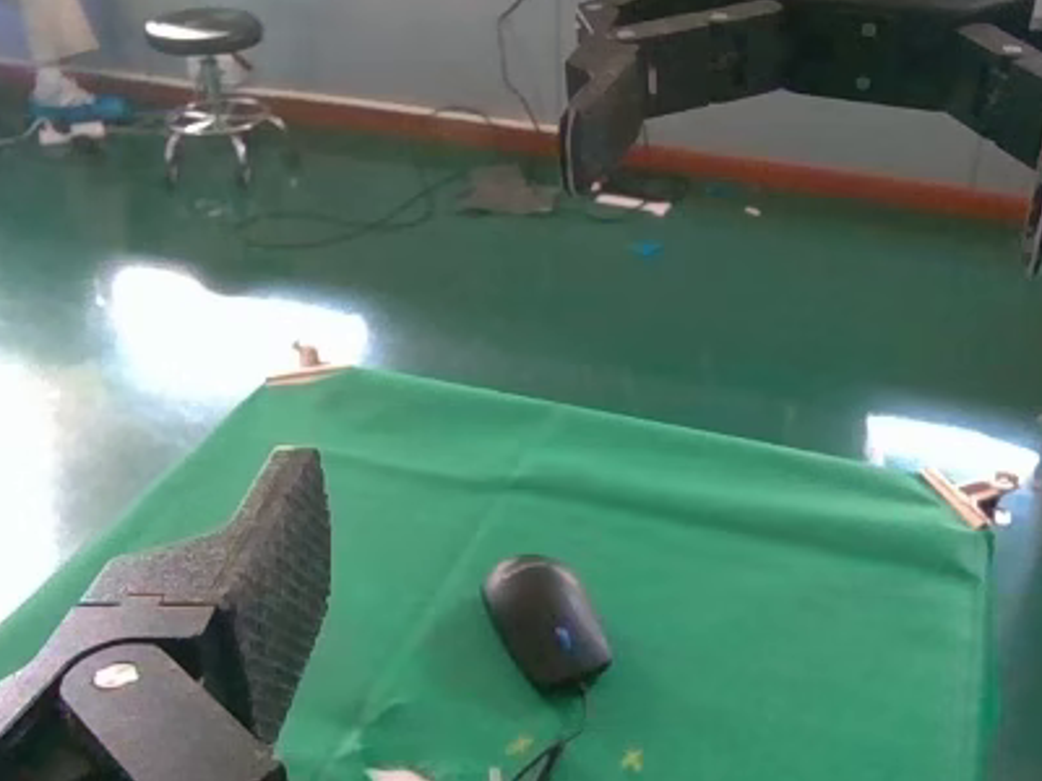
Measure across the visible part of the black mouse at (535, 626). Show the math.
Real size: about 5.9 cm
Opposite edges: (503, 643), (589, 600)
Size in pixels = sqrt((589 - 503)^2 + (643 - 600)^2) = 96 px
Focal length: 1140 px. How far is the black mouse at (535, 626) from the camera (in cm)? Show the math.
Distance = focal length * real size / size in pixels = 1140 * 5.9 / 96 = 70.1 cm
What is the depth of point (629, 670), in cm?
69.2
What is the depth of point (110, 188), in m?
3.053
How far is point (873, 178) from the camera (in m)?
3.105
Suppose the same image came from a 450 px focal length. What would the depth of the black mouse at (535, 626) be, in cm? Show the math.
Distance = focal length * real size / size in pixels = 450 * 5.9 / 96 = 27.7 cm
